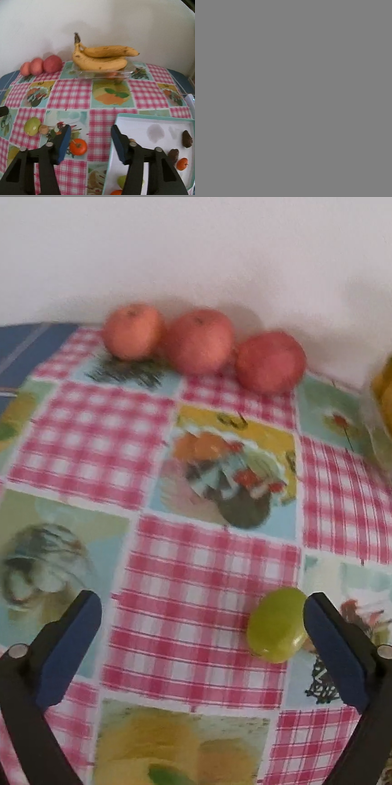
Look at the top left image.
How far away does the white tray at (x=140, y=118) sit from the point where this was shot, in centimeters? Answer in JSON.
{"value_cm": 19.9}
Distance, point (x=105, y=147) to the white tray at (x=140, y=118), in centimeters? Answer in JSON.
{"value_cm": 10.4}
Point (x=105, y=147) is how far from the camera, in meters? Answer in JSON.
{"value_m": 0.180}
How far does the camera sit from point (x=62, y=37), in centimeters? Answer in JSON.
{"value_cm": 31.3}
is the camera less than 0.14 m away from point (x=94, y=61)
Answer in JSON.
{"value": false}
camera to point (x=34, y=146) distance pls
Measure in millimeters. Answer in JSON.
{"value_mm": 169}
